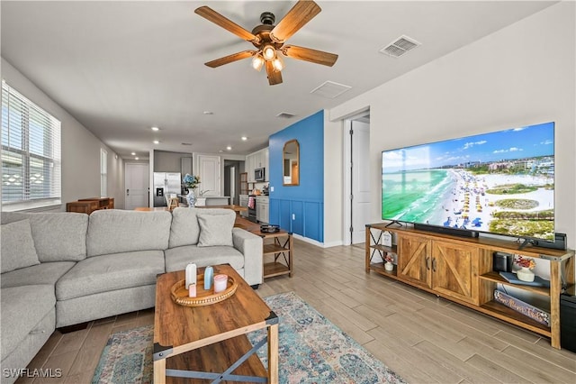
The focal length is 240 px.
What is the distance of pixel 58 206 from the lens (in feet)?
12.7

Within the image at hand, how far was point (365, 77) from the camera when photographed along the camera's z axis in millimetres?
3137

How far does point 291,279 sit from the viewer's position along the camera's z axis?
2980 millimetres

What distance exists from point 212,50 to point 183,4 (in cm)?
63

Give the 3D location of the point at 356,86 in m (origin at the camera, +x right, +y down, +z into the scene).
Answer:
(1.00, -1.54, 3.43)

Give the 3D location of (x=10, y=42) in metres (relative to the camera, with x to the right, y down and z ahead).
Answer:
(-2.68, -1.44, 2.28)

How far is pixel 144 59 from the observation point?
2.63m

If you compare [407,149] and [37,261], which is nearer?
[37,261]

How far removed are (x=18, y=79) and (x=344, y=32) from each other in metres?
3.81

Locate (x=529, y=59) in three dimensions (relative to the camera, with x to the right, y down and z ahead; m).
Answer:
(2.10, -1.14, 2.05)

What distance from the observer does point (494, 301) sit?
84.5 inches

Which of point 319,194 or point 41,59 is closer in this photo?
point 41,59

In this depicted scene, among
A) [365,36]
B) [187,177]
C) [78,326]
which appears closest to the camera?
[78,326]

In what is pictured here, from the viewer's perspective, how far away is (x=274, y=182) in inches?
255

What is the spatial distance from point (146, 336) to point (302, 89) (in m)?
3.41

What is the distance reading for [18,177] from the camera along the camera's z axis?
2.86 m

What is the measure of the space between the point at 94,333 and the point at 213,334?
1.49 metres

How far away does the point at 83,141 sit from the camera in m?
5.16

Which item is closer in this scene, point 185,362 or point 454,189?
point 185,362

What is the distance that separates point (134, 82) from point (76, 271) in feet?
8.18

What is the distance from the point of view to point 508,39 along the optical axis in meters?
2.16

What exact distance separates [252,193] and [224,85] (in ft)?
18.0

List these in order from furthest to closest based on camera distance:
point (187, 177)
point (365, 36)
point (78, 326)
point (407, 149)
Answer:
point (187, 177)
point (407, 149)
point (365, 36)
point (78, 326)
